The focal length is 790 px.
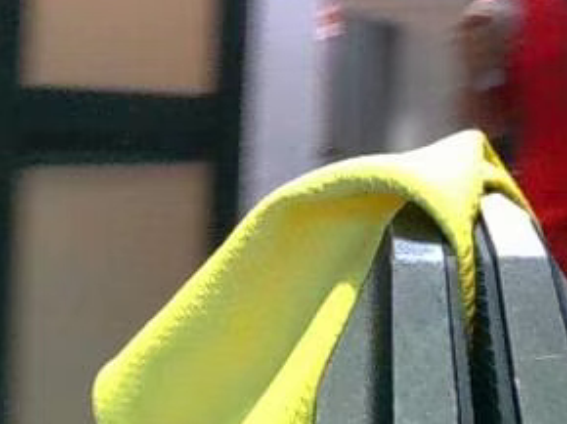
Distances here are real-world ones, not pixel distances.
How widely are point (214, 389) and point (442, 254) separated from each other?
0.047 m

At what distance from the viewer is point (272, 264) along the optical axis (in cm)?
10.8

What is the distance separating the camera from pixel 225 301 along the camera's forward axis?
114 millimetres

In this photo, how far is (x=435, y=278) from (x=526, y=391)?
0.015 meters

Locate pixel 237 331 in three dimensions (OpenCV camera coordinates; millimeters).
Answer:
(-6, 16, 114)

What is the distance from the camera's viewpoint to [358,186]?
0.095 m

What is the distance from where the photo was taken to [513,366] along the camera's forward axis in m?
0.074

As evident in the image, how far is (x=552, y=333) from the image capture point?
0.077 metres

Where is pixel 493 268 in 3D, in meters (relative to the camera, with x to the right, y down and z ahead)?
(0.023, 0.006, 0.084)

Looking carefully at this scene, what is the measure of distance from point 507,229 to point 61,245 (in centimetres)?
85.2

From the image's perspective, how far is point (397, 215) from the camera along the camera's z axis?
3.60 inches

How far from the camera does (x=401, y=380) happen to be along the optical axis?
0.240 feet

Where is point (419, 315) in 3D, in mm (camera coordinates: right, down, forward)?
(13, 10, 78)

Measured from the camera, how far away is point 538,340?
3.00 inches

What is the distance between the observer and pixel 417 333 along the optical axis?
0.252ft
